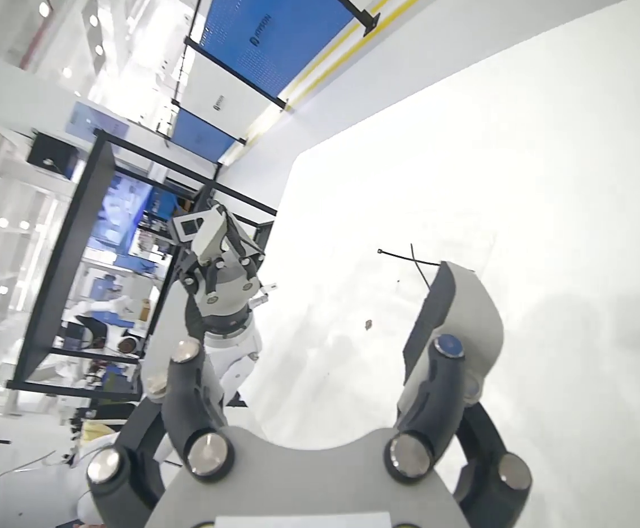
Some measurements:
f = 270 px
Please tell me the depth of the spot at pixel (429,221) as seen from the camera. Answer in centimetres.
I'd estimate 32.4 centimetres.
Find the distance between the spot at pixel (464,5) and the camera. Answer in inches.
46.9 inches or so.
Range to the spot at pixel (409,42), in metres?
The depth is 1.445 metres.
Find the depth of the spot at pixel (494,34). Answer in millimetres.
The spot at pixel (494,34) sits about 1021 millimetres away.
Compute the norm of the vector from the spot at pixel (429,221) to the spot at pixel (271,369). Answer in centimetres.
Straight line: 36.7 centimetres.
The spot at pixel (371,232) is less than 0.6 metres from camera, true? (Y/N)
Y
